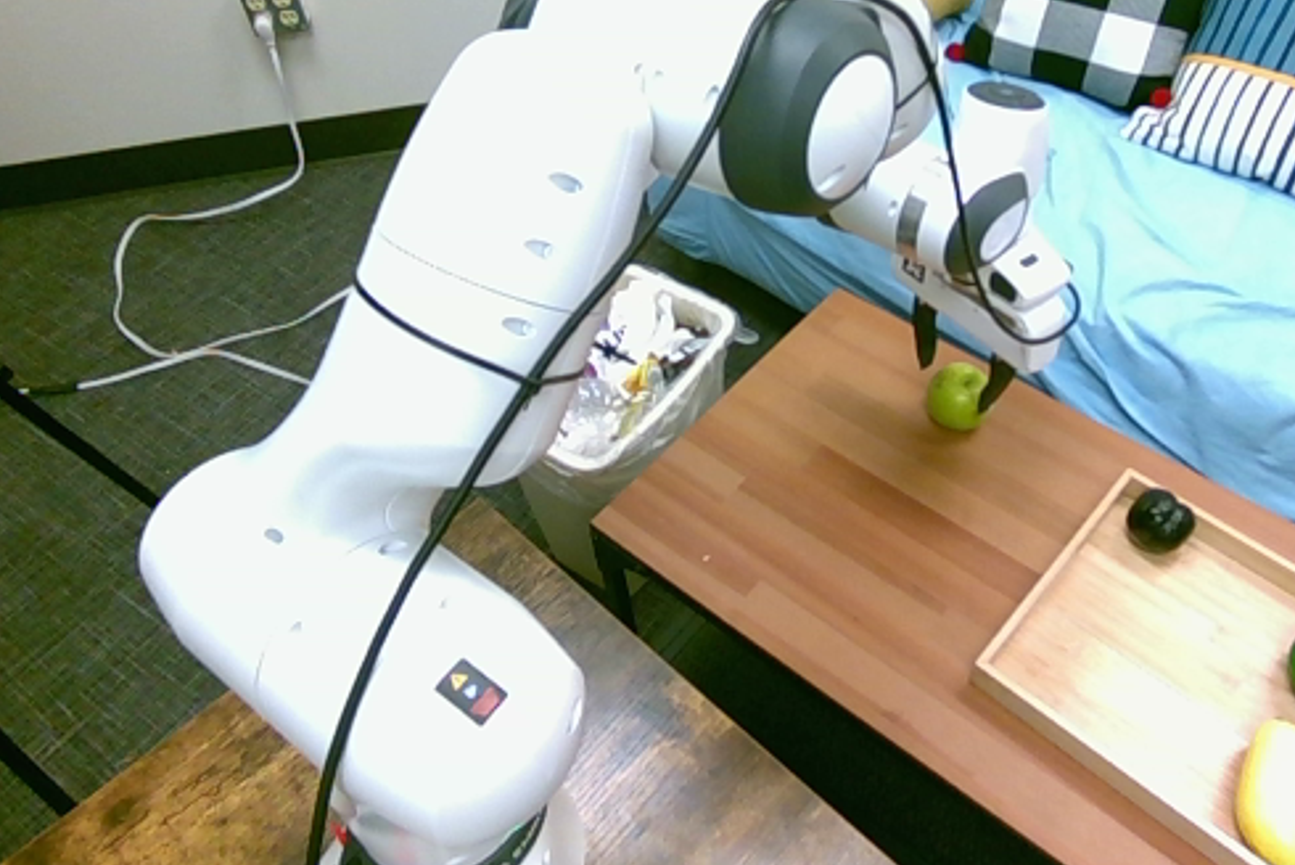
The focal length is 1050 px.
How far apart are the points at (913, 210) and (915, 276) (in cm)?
22.7
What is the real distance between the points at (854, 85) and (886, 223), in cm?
40.9
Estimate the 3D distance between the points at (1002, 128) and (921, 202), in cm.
9.5
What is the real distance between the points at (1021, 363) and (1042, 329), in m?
0.045
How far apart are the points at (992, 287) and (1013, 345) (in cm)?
6.8
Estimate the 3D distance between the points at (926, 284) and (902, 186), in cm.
22.3
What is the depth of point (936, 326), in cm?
111.0
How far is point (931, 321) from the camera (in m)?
1.099
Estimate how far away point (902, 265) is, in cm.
109.0
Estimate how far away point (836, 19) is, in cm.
48.6
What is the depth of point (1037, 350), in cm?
97.0
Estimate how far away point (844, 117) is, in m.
0.476
